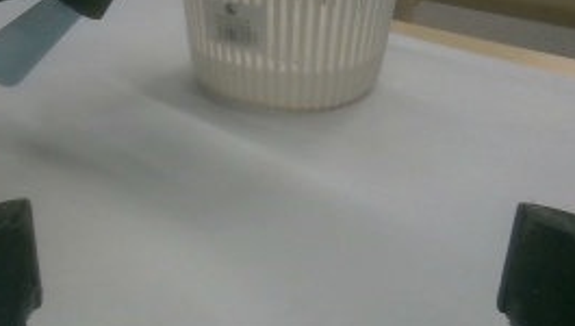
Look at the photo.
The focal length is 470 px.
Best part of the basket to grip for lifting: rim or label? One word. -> rim
Estimate, in the real 3D scene, the distance from the white slotted basket at x=294, y=14 to the spot at x=480, y=231. Tell me briefly. -> roughly 16.8 cm
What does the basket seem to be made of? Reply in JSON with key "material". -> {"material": "plastic"}
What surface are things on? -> a plain white tabletop
